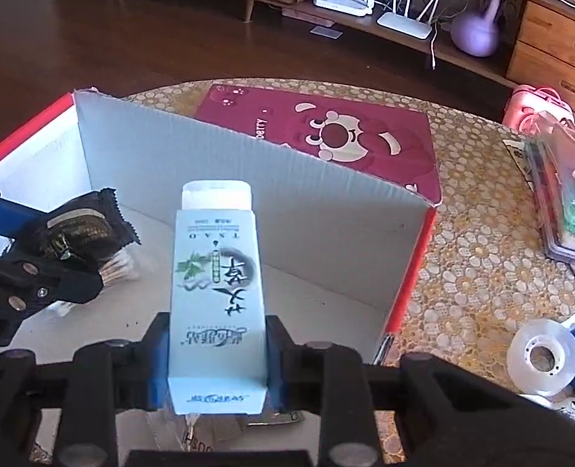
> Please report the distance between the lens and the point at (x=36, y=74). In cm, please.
approximately 155.9 centimetres
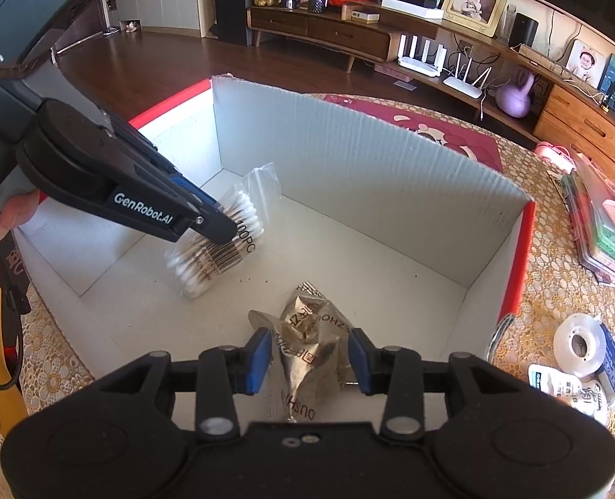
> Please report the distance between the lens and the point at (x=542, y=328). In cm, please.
approximately 22.2 centimetres
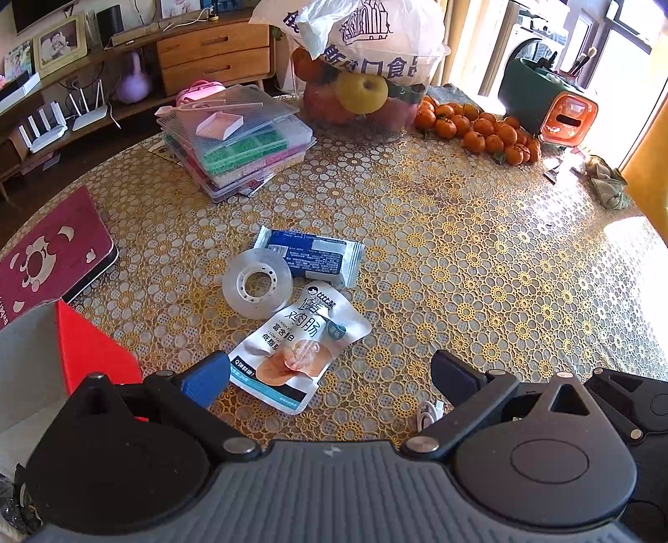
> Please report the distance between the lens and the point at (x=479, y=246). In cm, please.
approximately 32.0 centimetres
